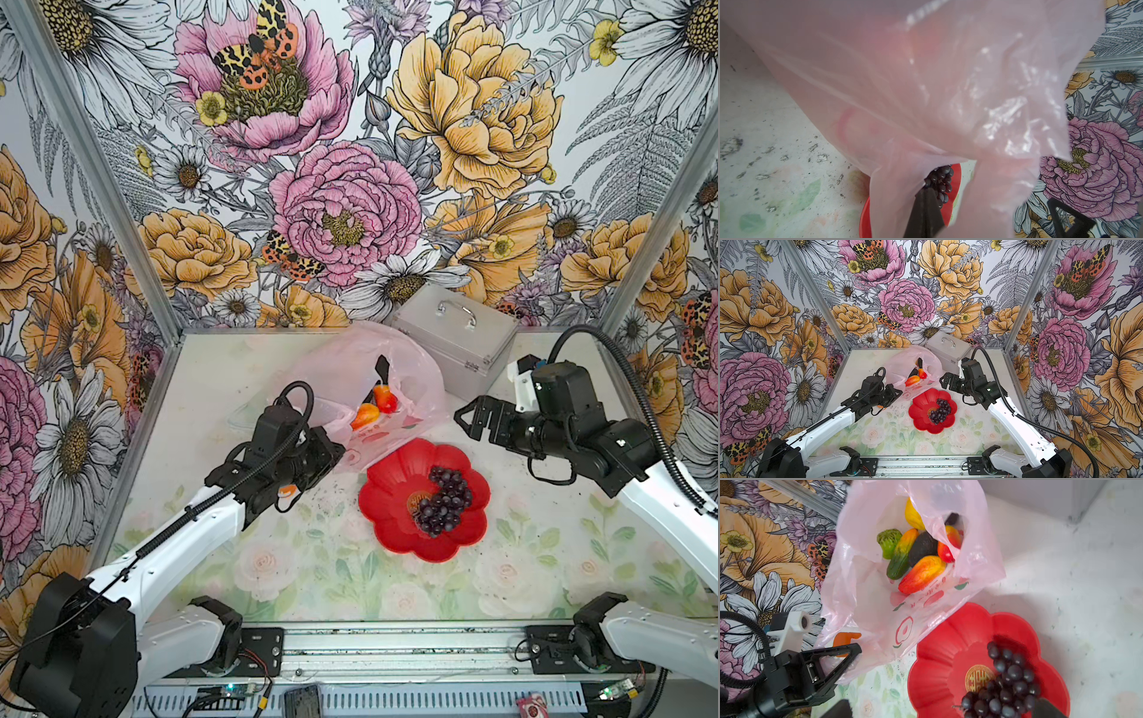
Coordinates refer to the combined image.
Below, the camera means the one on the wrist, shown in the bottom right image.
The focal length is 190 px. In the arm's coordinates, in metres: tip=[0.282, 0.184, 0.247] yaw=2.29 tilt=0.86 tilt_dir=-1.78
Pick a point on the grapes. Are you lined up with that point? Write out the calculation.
Grapes: pixel (1003, 694)
Spot straight below the gripper: (1022, 665)
Gap right in the picture ≈ -0.026 m
Gap up in the picture ≈ -0.037 m
Picture right, in the arm's axes = (cos(yaw), sin(yaw)) = (cos(2.29), sin(2.29)) = (-0.659, 0.752)
Picture up, in the arm's axes = (-sin(yaw), cos(yaw)) = (-0.752, -0.659)
Move = gap right * picture right + gap up * picture up = -0.026 * (-0.659, 0.752) + (-0.037) * (-0.752, -0.659) = (0.045, 0.005) m
Goal = tip + move = (0.282, 0.184) + (0.045, 0.005) = (0.327, 0.189) m
Distance to move = sqrt(0.045^2 + 0.005^2) = 0.045 m
Lined up (within 0.02 m)? 0.045 >= 0.02, so no
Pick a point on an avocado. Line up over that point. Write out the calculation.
Avocado: pixel (923, 547)
Spot straight below the gripper: (1022, 665)
Gap right in the picture ≈ -0.187 m
Gap up in the picture ≈ 0.217 m
Picture right, in the arm's axes = (cos(yaw), sin(yaw)) = (cos(2.29), sin(2.29)) = (-0.659, 0.752)
Picture up, in the arm's axes = (-sin(yaw), cos(yaw)) = (-0.752, -0.659)
Move = gap right * picture right + gap up * picture up = -0.187 * (-0.659, 0.752) + 0.217 * (-0.752, -0.659) = (-0.040, -0.284) m
Goal = tip + move = (0.282, 0.184) + (-0.040, -0.284) = (0.242, -0.100) m
Distance to move = sqrt((-0.040)^2 + (-0.284)^2) = 0.287 m
Lined up before the move (within 0.02 m)? 0.287 >= 0.02, so no
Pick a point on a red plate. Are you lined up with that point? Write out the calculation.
Red plate: pixel (940, 657)
Spot straight below the gripper: (1022, 665)
Gap right in the picture ≈ -0.156 m
Gap up in the picture ≈ 0.002 m
Picture right, in the arm's axes = (cos(yaw), sin(yaw)) = (cos(2.29), sin(2.29)) = (-0.659, 0.752)
Picture up, in the arm's axes = (-sin(yaw), cos(yaw)) = (-0.752, -0.659)
Move = gap right * picture right + gap up * picture up = -0.156 * (-0.659, 0.752) + 0.002 * (-0.752, -0.659) = (0.101, -0.119) m
Goal = tip + move = (0.282, 0.184) + (0.101, -0.119) = (0.383, 0.065) m
Distance to move = sqrt(0.101^2 + (-0.119)^2) = 0.156 m
Lined up (within 0.02 m)? 0.156 >= 0.02, so no
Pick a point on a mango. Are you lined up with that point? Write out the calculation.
Mango: pixel (921, 573)
Spot straight below the gripper: (1022, 665)
Gap right in the picture ≈ -0.191 m
Gap up in the picture ≈ 0.163 m
Picture right, in the arm's axes = (cos(yaw), sin(yaw)) = (cos(2.29), sin(2.29)) = (-0.659, 0.752)
Picture up, in the arm's axes = (-sin(yaw), cos(yaw)) = (-0.752, -0.659)
Move = gap right * picture right + gap up * picture up = -0.191 * (-0.659, 0.752) + 0.163 * (-0.752, -0.659) = (0.003, -0.251) m
Goal = tip + move = (0.282, 0.184) + (0.003, -0.251) = (0.285, -0.067) m
Distance to move = sqrt(0.003^2 + (-0.251)^2) = 0.251 m
Lined up (within 0.02 m)? 0.251 >= 0.02, so no
